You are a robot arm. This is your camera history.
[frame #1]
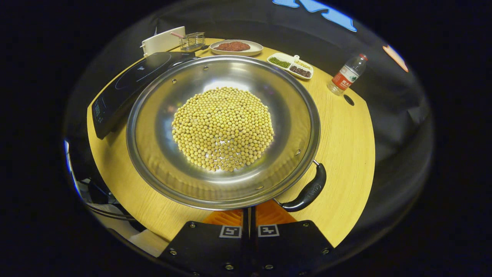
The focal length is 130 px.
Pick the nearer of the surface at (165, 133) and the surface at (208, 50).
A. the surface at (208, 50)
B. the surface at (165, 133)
B
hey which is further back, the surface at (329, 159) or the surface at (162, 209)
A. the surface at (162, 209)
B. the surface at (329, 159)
B
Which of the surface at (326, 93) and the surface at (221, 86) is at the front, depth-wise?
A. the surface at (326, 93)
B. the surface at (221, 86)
B
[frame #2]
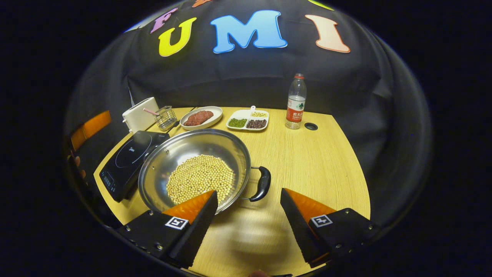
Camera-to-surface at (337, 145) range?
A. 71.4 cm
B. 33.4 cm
B
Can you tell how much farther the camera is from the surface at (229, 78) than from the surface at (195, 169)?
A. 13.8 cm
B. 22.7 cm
B
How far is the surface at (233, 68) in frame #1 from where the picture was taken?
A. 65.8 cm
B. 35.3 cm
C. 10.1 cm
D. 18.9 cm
D
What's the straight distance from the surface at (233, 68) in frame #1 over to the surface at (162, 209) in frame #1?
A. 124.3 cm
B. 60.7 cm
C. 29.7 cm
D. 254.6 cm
C
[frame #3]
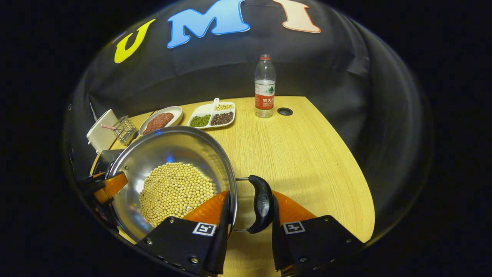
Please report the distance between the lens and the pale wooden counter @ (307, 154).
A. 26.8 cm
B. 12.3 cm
A
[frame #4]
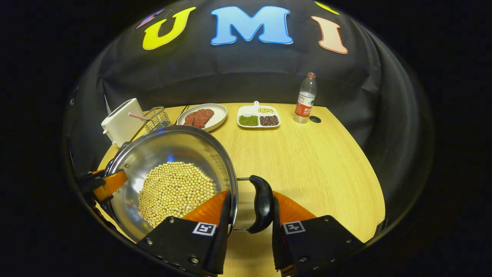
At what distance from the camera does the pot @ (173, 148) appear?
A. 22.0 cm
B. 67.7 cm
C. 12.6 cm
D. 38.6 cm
A
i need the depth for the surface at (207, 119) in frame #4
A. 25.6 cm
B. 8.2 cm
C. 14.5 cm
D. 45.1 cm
D
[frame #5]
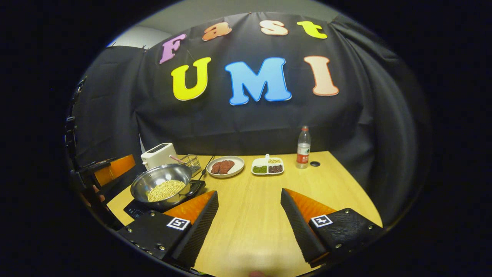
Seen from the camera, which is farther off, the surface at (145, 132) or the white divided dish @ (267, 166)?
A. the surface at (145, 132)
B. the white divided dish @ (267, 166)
A
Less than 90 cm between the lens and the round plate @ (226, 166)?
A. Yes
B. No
A
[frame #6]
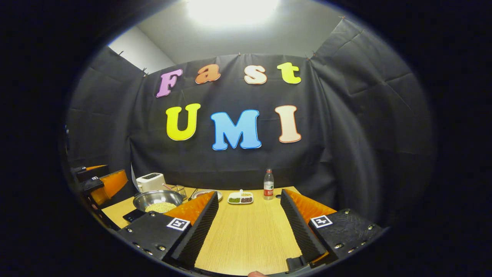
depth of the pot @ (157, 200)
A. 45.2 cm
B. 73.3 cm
A
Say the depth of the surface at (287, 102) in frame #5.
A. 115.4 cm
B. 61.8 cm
B
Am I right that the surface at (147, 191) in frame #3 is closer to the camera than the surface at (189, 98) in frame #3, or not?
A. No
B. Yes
B
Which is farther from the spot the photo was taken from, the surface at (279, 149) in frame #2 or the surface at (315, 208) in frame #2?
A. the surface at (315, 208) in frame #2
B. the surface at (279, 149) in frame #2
B
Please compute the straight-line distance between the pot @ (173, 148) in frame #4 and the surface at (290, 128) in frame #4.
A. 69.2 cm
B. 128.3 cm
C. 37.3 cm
C
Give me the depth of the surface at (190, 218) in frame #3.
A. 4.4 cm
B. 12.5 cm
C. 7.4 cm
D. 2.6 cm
C
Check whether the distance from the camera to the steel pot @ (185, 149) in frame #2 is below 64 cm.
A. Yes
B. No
A
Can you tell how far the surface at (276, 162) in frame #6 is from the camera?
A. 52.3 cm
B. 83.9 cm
B
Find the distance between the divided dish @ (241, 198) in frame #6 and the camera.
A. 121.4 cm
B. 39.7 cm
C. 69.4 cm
C
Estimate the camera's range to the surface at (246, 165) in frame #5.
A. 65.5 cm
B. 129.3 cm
A
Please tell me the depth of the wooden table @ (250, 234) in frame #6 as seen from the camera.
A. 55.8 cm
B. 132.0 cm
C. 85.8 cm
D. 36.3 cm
D
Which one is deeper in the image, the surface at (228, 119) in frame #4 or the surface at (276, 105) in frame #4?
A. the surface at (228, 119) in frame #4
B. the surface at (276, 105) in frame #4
B
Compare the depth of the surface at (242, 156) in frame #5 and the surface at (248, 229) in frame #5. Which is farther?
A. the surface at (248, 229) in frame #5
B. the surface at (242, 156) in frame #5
B
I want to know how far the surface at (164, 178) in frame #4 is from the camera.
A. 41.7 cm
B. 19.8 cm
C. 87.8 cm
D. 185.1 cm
B
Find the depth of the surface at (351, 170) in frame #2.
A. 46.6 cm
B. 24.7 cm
B
